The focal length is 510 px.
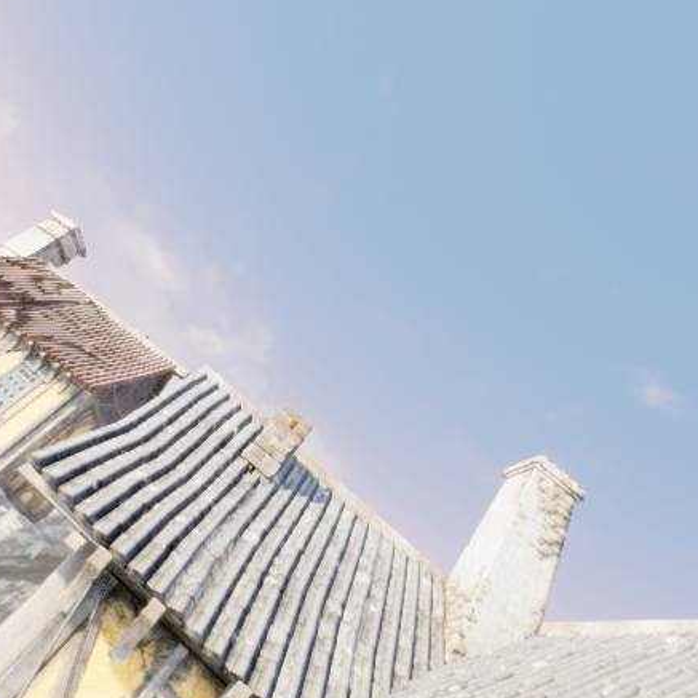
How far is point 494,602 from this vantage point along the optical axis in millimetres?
7280

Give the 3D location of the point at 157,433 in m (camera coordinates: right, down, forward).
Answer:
(-2.44, 1.08, 6.23)

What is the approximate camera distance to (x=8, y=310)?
44.5 feet

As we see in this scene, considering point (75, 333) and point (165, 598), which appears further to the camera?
point (75, 333)

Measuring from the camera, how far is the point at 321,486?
317 inches

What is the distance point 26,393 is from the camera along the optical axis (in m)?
12.6

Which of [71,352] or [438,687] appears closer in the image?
[438,687]

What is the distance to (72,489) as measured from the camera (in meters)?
4.56

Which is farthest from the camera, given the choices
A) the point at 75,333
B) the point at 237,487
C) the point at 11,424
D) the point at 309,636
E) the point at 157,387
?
the point at 157,387

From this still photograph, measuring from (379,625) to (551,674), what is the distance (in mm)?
1997

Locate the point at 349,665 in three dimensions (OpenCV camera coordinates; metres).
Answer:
(-0.04, 3.28, 5.44)

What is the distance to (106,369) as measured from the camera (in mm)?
13844

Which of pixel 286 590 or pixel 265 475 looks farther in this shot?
pixel 265 475

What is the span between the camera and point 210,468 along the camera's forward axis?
6.38 metres

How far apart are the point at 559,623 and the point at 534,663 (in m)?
1.84

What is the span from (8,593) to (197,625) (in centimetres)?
4585

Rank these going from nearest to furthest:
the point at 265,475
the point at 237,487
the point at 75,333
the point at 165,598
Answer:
the point at 165,598 → the point at 237,487 → the point at 265,475 → the point at 75,333

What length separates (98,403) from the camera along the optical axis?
13.8m

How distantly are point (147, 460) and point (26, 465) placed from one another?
135cm

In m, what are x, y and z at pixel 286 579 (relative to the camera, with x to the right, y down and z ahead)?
(-0.73, 2.59, 5.78)

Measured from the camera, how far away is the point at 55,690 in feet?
13.8

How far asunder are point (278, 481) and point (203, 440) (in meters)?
1.24

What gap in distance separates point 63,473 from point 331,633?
130 inches
